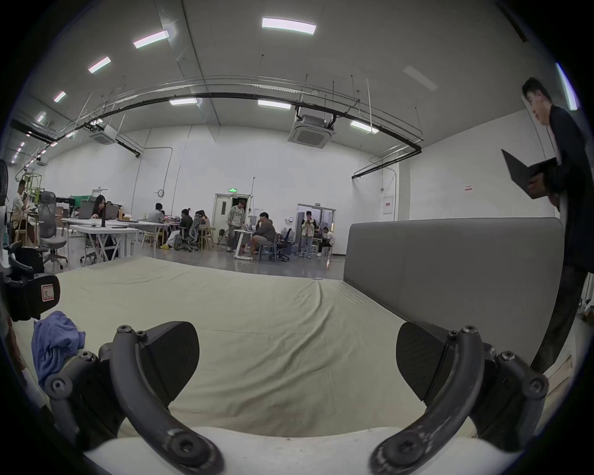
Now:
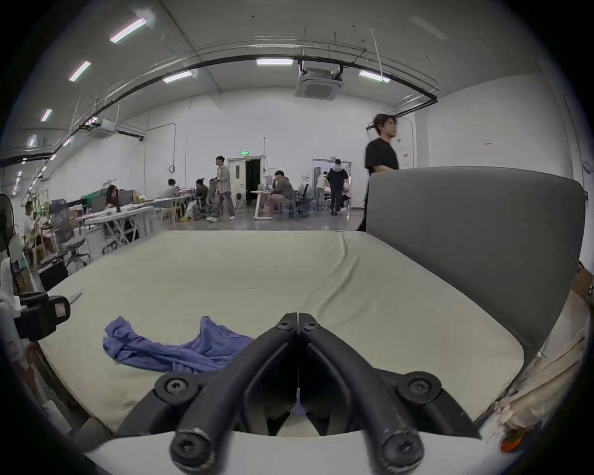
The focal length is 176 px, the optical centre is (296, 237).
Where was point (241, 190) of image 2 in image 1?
[225, 227]
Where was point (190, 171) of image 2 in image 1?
[178, 199]
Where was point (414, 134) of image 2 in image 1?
[397, 184]
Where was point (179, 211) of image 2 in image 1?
[161, 238]
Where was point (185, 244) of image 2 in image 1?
[163, 275]
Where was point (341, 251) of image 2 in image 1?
[317, 299]
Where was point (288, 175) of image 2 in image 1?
[272, 218]
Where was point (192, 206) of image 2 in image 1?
[175, 235]
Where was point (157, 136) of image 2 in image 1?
[153, 156]
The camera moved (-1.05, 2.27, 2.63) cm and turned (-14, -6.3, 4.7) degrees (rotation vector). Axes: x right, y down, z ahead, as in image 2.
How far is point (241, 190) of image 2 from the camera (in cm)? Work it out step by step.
Match in image 1: (225, 227)
Lens distortion: small
Corrected for the turn = (225, 227) rotated by (14, 6.3, -4.7) degrees = (242, 189)
Disparity in x = 242 − 241 = 1 px, too small to triangulate
Estimated depth ≈ 677.1 cm
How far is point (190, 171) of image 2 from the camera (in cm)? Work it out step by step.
Match in image 1: (178, 199)
Lens distortion: too large to triangulate
Estimated depth ≈ 622.6 cm
